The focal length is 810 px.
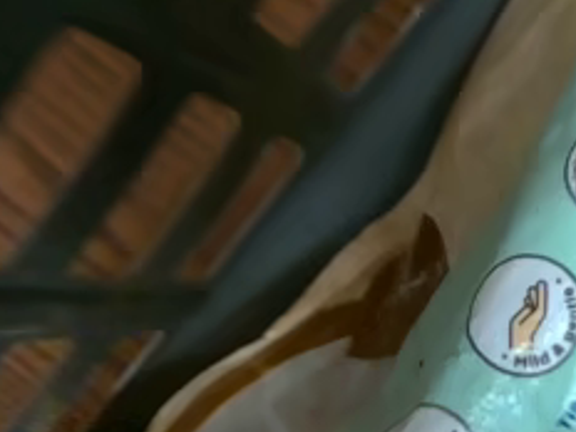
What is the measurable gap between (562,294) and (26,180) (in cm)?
5.3

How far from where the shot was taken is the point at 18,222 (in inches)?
3.36

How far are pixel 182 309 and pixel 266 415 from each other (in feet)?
0.07

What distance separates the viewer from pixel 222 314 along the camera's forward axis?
13.2 centimetres

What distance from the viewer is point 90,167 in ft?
0.29

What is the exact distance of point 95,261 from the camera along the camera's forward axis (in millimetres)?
100

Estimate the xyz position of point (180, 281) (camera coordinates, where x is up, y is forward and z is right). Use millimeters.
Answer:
(-10, 120, -15)

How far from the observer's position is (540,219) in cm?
8.2

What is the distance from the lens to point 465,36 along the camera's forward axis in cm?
12.5

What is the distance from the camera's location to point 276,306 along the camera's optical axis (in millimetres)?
132

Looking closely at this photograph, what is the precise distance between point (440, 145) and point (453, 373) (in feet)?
0.17

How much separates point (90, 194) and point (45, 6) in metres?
0.03

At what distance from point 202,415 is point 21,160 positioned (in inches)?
2.45

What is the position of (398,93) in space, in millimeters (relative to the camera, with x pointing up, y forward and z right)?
(19, 127, 18)

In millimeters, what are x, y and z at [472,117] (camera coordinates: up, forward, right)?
(14, 117, 27)

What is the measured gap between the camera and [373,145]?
129 millimetres

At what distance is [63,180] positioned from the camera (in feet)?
0.28
